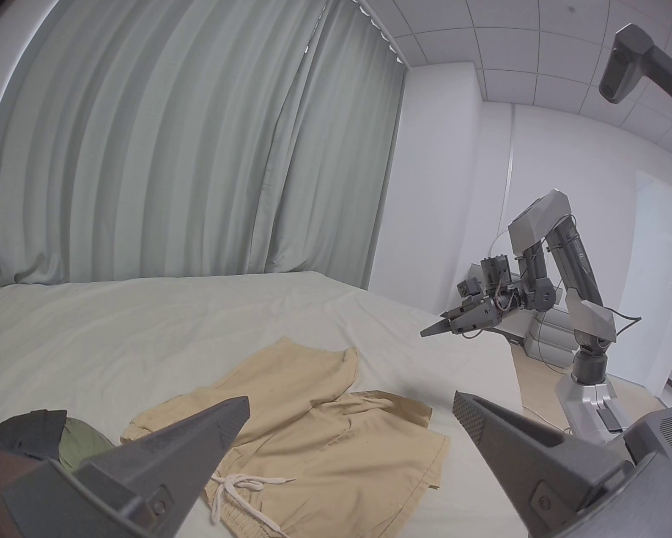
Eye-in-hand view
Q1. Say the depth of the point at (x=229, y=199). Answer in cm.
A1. Approximately 115.5 cm.

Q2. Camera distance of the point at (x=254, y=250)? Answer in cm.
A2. Approximately 134.8 cm.

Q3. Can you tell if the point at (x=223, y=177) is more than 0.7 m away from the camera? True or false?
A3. True.

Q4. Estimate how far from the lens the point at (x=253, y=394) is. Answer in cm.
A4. Approximately 33.8 cm.

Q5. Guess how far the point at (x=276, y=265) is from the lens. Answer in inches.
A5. Approximately 59.3 in.

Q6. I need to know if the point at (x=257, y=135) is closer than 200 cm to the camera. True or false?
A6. True.

